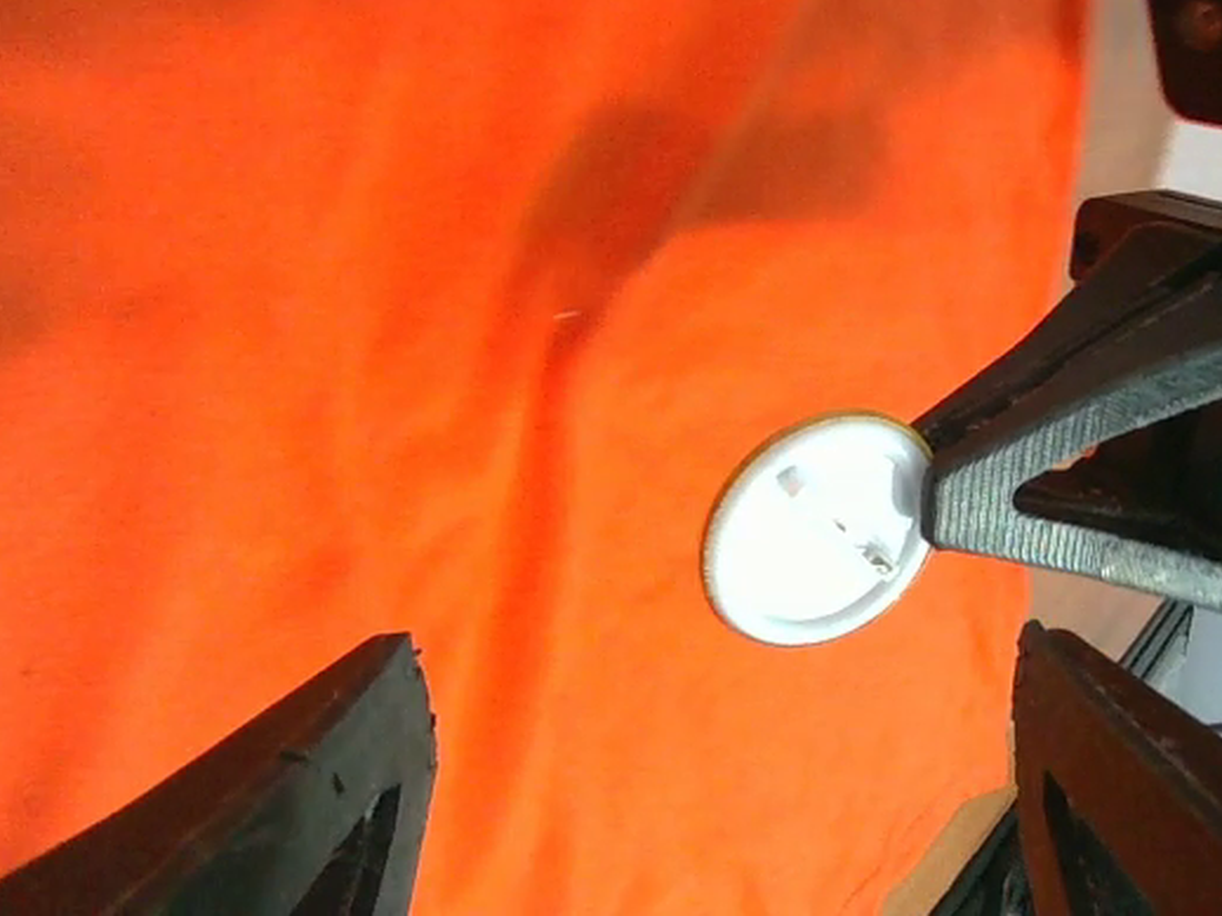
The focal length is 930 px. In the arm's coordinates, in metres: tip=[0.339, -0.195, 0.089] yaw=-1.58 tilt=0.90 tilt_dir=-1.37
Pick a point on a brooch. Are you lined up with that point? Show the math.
Brooch: pixel (813, 528)
Spot straight below the gripper: (339, 503)
Error right in the picture ≈ 0.044 m
Error up in the picture ≈ -0.004 m
Picture right, in the arm's axes = (cos(yaw), sin(yaw)) = (cos(-1.58), sin(-1.58)) = (-0.009, -1.000)
Picture up, in the arm's axes = (-sin(yaw), cos(yaw)) = (1.000, -0.009)
Move = error right · picture right + error up · picture up = 0.044 · (-0.009, -1.000) + (-0.004) · (1.000, -0.009) = (-0.004, -0.044) m
Target = tip + move = (0.339, -0.195) + (-0.004, -0.044) = (0.335, -0.239) m
Length of the move = √((-0.004)² + (-0.044)²) = 0.044 m
Lined up (within 0.02 m)? 0.044 ≥ 0.02, so no
